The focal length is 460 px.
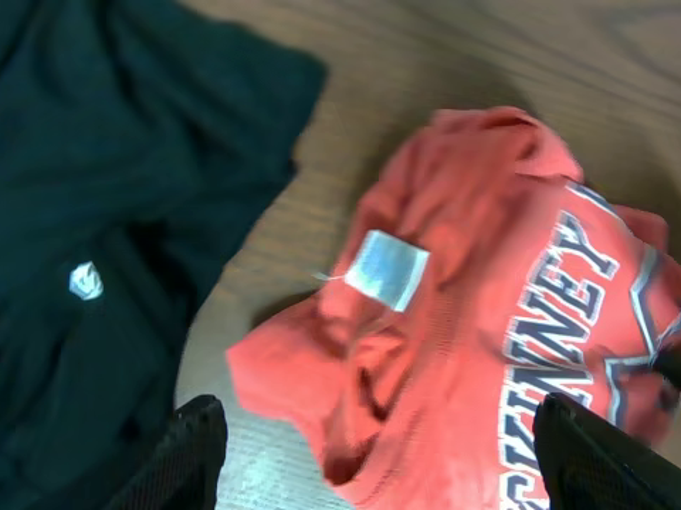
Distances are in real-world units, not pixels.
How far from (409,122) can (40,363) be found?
25.7cm

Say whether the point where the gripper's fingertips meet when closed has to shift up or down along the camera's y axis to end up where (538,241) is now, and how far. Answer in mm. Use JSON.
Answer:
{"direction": "up", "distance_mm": 41}

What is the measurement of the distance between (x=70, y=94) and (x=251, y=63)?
0.114 meters

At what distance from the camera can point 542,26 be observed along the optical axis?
31.0 cm

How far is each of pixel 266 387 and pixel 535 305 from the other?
0.150 metres

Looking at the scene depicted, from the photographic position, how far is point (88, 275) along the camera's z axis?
0.858 ft

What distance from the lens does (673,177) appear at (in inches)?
11.84

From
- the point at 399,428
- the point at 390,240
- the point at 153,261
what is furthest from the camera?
the point at 153,261

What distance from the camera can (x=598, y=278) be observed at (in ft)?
0.743

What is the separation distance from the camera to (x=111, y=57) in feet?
0.978

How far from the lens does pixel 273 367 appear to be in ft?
0.840

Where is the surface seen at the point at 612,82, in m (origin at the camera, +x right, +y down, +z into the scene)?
(0.192, -0.122, 0.307)

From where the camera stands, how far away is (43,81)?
302 mm

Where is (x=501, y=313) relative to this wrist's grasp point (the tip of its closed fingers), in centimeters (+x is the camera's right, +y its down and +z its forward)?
(6.9, -0.6, 12.0)

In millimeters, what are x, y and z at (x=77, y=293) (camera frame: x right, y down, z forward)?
(-142, 21, 262)

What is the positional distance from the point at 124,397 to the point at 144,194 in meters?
0.119

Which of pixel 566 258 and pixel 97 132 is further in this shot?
pixel 97 132

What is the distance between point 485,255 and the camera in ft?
0.727

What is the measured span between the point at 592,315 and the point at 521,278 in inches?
1.76

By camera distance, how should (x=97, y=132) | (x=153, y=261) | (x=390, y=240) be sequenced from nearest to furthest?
(x=390, y=240), (x=153, y=261), (x=97, y=132)

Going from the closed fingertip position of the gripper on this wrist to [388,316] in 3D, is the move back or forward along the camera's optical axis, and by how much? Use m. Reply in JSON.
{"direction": "forward", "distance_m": 0.134}

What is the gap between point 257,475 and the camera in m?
0.285

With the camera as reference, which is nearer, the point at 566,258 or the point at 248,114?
the point at 566,258

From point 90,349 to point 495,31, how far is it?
1.058ft

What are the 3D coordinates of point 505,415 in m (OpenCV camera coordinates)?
(0.077, 0.075, 0.208)

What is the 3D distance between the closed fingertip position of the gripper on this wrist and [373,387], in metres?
0.136

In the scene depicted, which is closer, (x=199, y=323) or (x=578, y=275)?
(x=578, y=275)
